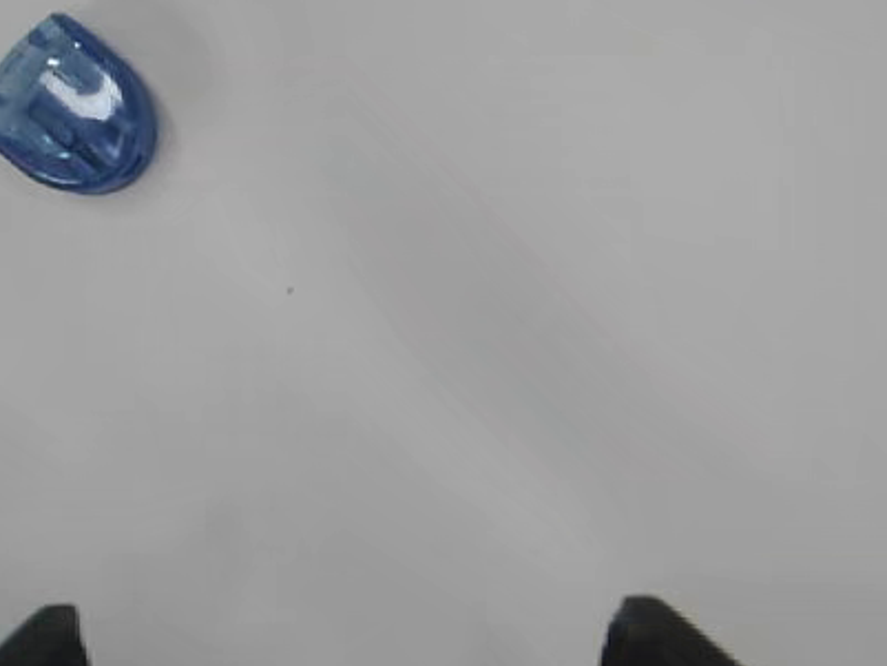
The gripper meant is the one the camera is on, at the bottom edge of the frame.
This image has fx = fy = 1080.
hmm, the blue sharpener at (69, 102)... left of my hand or right?
=> left
What's the approach-axis offset to the blue sharpener at (69, 102) from the fingertips? Measure in mm.
=> approx. 171 mm
